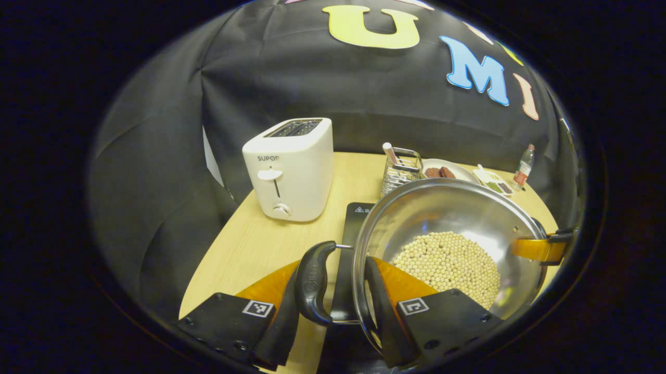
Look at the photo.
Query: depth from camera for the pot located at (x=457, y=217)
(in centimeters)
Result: 21.2
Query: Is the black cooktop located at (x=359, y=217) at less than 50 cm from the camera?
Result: yep
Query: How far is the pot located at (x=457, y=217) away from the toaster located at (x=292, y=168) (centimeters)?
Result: 28.3
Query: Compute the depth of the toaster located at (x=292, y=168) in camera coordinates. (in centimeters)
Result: 24.9
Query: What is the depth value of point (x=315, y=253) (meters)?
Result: 0.125
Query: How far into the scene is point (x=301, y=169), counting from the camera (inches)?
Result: 10.0
